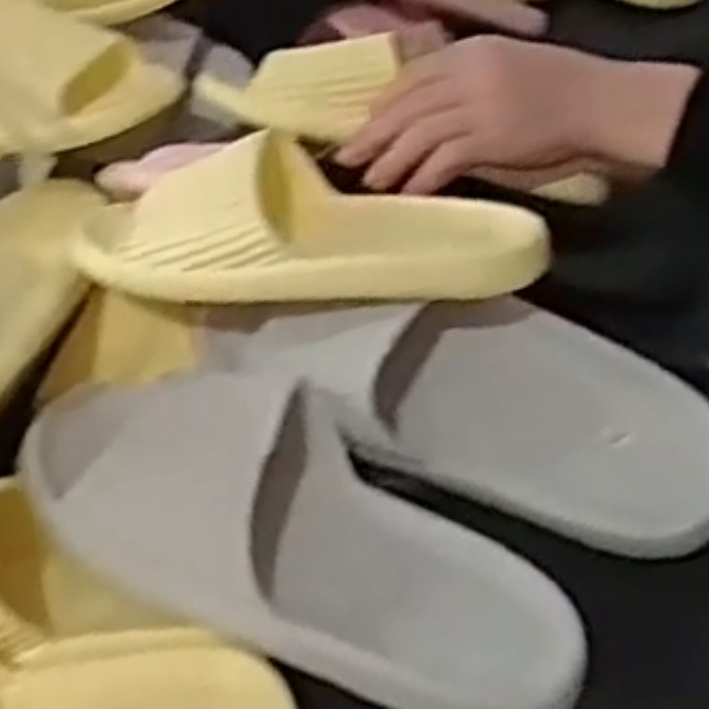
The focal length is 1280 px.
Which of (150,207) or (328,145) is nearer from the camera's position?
(150,207)

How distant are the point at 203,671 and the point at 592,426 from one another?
218 mm

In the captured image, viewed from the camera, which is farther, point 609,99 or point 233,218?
point 609,99

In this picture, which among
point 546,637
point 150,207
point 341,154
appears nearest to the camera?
point 546,637

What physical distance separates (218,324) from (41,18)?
9.51 inches

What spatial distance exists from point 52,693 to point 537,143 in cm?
38.8

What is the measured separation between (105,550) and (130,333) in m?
0.192

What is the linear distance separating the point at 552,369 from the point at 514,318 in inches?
1.74

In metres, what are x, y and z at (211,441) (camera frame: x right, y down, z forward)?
(-0.066, 0.040, 0.593)

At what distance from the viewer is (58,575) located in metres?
0.611

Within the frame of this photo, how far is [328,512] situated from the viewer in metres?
0.613

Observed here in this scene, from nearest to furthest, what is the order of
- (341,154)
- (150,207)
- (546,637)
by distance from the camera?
(546,637) → (150,207) → (341,154)

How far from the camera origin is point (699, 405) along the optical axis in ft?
2.061

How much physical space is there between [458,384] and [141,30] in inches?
14.59

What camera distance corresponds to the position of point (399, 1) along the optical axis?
1109 millimetres

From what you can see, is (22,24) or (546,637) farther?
(22,24)

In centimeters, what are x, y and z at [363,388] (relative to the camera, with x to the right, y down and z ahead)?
(0.3, 1.5, 61.6)

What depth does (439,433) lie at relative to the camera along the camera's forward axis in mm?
657

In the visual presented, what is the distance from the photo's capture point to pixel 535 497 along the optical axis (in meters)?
0.638

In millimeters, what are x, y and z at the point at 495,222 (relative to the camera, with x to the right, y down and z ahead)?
(67, -65, 632)

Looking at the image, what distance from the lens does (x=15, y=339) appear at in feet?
2.056

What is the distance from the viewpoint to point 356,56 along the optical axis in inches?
29.50

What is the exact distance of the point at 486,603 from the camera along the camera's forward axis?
59.2cm
